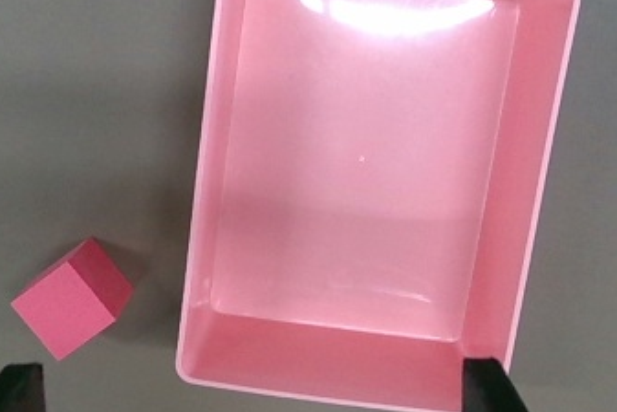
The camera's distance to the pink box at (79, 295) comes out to 21.5 inches.
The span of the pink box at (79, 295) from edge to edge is 3.2 inches.
